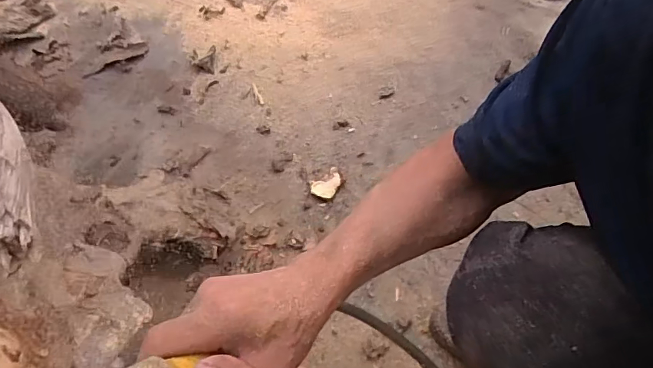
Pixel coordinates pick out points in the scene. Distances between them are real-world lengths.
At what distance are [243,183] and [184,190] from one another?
0.533 ft

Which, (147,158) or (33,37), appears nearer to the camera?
(147,158)

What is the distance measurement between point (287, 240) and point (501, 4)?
0.842m

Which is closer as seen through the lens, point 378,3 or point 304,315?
point 304,315

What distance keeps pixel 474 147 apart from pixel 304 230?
46.4cm

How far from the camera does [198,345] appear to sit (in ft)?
0.948

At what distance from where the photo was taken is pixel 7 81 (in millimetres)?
663

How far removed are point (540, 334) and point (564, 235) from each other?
0.298ft

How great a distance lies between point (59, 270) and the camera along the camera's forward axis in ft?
1.442

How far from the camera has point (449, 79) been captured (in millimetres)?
1008

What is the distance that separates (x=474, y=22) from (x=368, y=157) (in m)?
0.504

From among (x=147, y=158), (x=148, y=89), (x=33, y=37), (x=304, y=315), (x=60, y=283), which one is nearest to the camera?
(x=304, y=315)

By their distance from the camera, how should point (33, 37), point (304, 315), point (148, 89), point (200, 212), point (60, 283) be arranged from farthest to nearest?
point (33, 37) > point (148, 89) > point (200, 212) > point (60, 283) > point (304, 315)

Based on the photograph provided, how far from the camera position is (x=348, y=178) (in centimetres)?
86.4

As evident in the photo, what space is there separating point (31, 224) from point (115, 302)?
233mm

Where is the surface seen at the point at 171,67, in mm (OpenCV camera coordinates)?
(-363, -272, 1071)

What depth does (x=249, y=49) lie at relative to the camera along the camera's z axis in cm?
109.5

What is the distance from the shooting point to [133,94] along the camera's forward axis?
1.023 meters

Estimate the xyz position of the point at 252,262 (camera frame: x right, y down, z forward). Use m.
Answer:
(-0.126, 0.133, 0.780)

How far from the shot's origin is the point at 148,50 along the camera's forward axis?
3.594 feet

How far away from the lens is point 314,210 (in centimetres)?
83.4

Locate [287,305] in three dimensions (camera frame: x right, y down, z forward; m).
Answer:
(-0.027, 0.084, 0.316)

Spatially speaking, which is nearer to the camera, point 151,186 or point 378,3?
point 151,186
